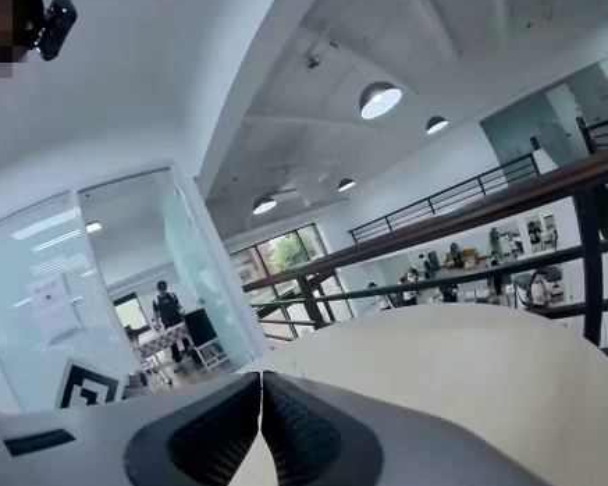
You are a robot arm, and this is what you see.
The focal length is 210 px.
Quick one: depth of the spot at x=269, y=165? 5.01 m.
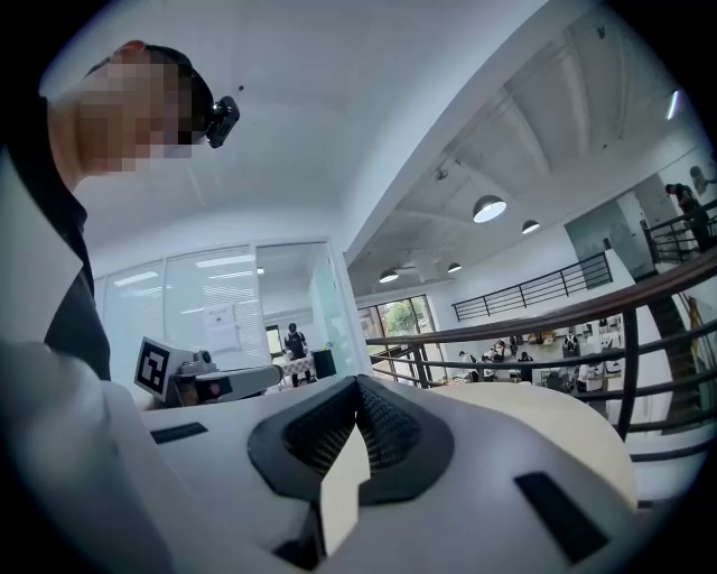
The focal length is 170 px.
Quick one: depth of the spot at x=341, y=141? 1.80 m.
